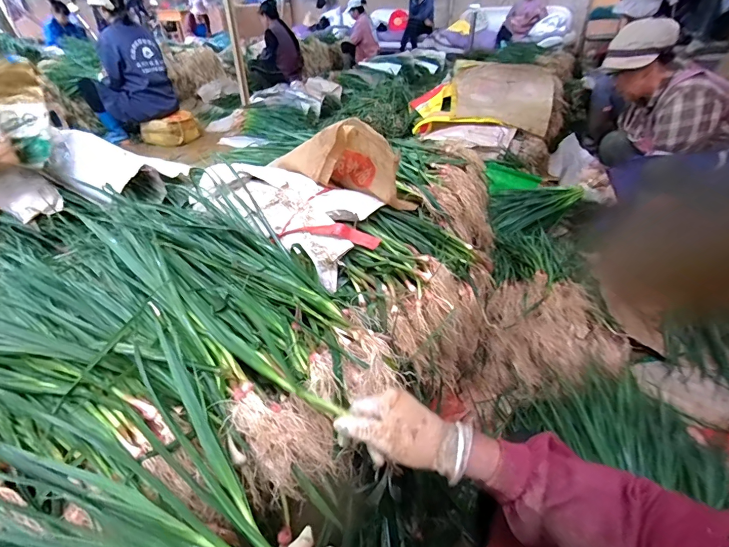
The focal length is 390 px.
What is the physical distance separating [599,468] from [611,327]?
80.8 cm

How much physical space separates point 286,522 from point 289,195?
0.533 m

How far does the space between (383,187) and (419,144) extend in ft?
1.018

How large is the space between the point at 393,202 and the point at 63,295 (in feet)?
1.833

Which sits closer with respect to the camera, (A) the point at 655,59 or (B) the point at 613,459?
(B) the point at 613,459

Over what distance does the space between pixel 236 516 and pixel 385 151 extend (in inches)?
21.62

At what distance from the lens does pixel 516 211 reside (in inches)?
67.72

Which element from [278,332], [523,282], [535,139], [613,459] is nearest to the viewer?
[278,332]

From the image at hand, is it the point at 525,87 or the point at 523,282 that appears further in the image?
the point at 525,87

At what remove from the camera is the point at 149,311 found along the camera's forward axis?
56.2 centimetres

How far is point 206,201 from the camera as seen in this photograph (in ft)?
2.546

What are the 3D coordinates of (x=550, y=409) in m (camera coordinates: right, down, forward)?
(0.433, 0.319, 0.907)

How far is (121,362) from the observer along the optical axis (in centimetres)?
49.7

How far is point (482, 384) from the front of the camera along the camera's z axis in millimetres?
1042

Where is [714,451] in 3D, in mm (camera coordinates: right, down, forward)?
(831, 422, 923)

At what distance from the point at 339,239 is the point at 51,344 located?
0.425 meters

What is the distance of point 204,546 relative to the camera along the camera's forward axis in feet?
1.126

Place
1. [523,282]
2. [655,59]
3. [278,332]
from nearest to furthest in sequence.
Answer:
[278,332]
[523,282]
[655,59]

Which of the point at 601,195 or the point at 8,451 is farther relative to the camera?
the point at 601,195

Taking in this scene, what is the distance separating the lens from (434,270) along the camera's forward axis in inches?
27.71

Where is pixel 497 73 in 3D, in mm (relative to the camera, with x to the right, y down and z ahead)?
(756, -1140, 2211)

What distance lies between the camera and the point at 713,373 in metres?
1.145

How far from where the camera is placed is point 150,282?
1.935ft
